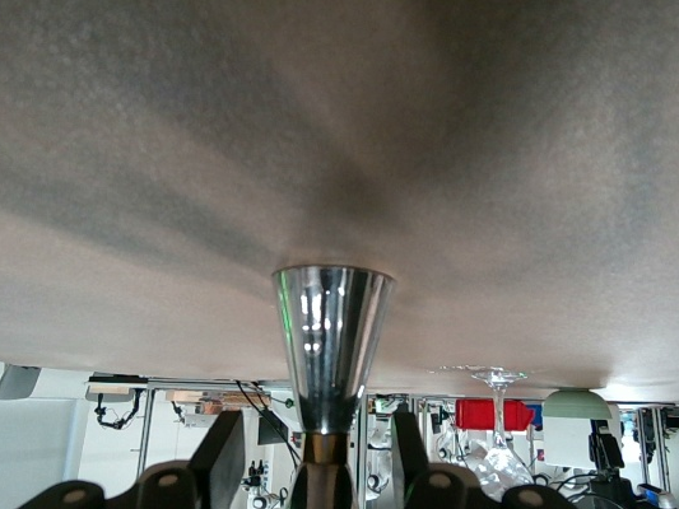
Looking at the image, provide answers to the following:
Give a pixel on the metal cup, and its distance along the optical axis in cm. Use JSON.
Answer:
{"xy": [329, 342], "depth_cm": 14.8}

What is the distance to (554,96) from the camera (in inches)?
2.43

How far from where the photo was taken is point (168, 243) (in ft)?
0.420

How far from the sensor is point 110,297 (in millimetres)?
202

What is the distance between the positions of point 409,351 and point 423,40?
328mm

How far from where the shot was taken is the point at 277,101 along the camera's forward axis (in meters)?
0.066

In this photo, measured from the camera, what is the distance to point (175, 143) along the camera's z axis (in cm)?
7.7

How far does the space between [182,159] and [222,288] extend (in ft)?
0.326

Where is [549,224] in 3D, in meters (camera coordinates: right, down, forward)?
(0.045, -0.006, 0.104)

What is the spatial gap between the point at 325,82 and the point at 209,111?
0.018 m

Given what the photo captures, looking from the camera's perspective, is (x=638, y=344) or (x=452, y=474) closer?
(x=452, y=474)

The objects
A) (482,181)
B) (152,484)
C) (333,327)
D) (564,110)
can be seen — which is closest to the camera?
(564,110)

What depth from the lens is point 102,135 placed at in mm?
76

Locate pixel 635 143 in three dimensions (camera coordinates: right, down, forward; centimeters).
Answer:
(4.3, -1.6, 7.1)

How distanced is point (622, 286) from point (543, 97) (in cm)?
11.5

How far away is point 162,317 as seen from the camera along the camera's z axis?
9.93 inches

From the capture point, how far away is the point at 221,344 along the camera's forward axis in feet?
1.212

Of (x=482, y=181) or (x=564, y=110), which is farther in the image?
(x=482, y=181)
